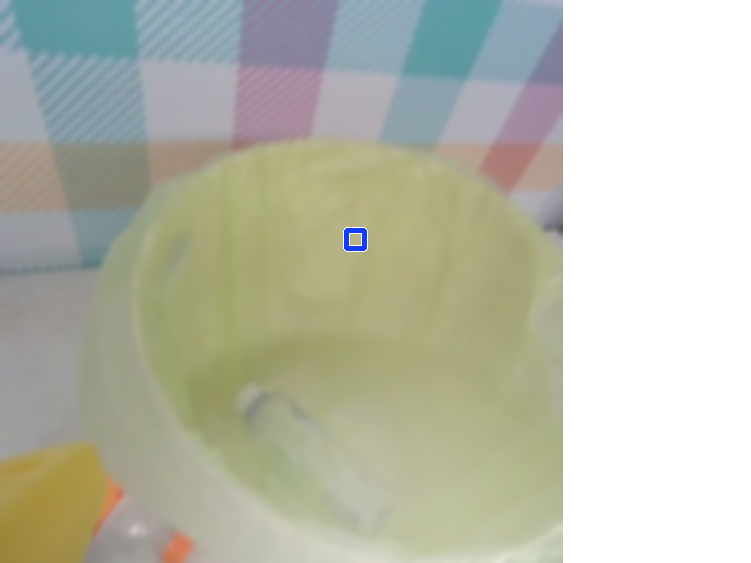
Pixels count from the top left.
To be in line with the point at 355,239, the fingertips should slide 16 mm right.
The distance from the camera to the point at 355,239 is 391 mm.
